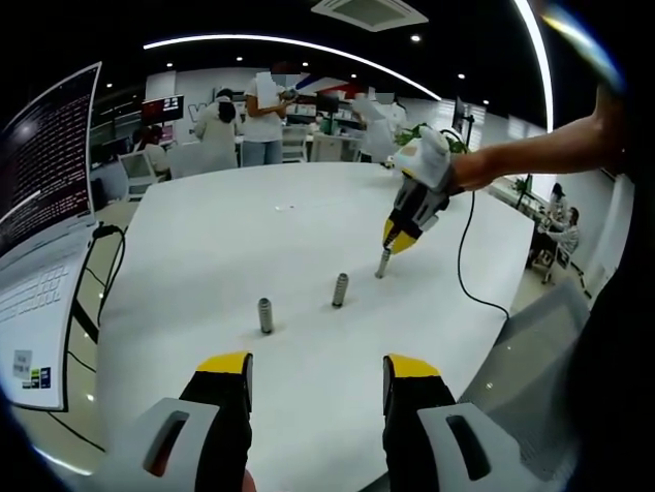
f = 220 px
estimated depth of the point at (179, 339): 22 cm
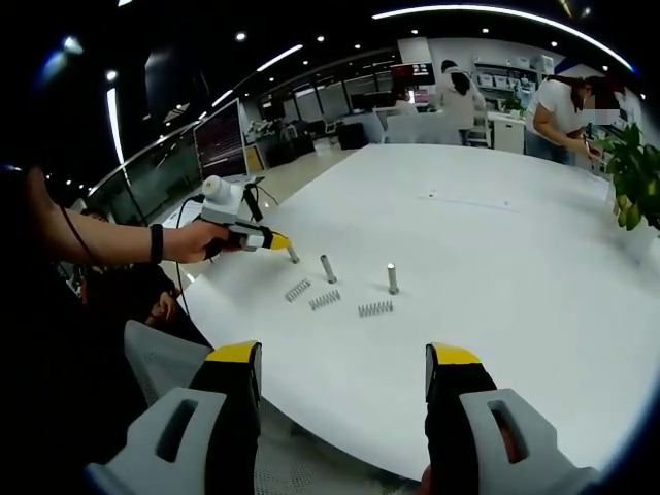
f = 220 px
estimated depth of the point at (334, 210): 60 cm
